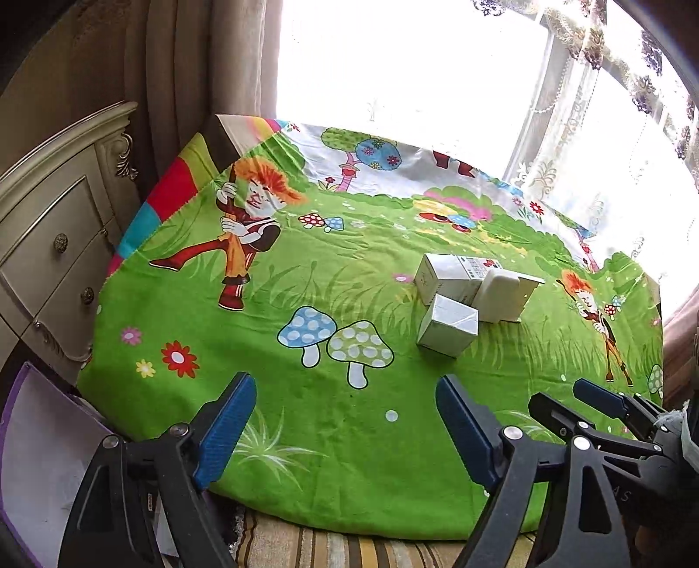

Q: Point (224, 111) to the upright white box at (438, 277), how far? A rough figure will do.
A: 39 centimeters
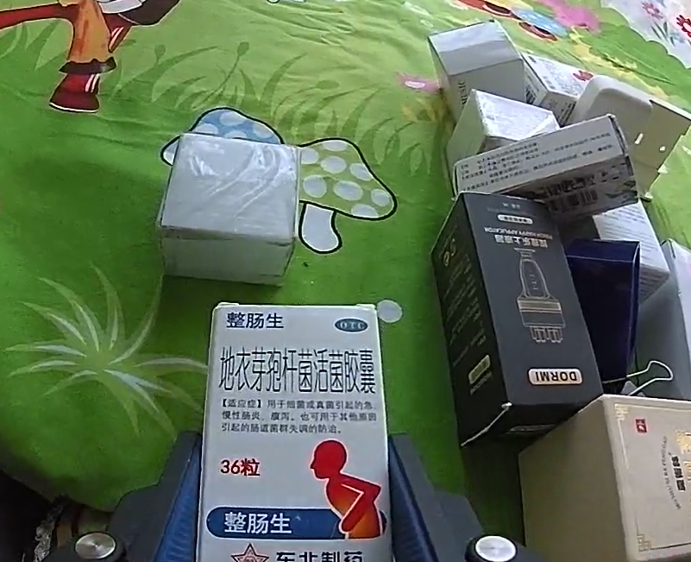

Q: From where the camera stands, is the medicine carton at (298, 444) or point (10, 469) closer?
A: the medicine carton at (298, 444)
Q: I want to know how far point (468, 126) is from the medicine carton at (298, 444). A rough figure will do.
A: 18 centimeters
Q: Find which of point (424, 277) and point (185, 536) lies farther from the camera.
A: point (424, 277)
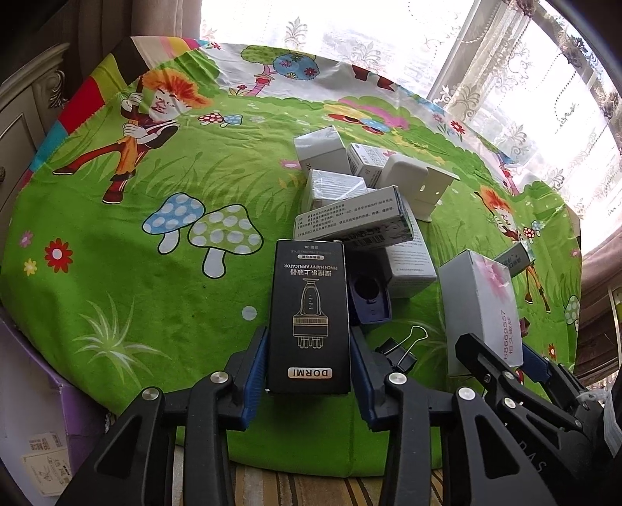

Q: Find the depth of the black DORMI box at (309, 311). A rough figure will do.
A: 12 centimeters
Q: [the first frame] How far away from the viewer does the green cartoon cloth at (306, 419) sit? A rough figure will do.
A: 19 centimeters
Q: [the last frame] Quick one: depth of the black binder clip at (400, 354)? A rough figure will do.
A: 14 centimeters
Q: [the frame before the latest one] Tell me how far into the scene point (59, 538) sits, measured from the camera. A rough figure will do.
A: 14 centimeters
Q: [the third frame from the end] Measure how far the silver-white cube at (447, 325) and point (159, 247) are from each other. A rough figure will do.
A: 30 centimeters
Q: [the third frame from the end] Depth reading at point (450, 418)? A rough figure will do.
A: 10 centimeters
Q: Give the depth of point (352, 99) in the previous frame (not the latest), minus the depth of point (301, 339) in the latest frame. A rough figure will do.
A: 16 centimeters
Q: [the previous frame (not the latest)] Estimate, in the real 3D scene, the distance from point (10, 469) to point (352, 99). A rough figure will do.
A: 23 centimeters
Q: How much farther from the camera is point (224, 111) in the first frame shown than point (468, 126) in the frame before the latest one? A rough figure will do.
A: 7 centimeters
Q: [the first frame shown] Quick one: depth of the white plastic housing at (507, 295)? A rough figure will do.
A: 25 centimeters
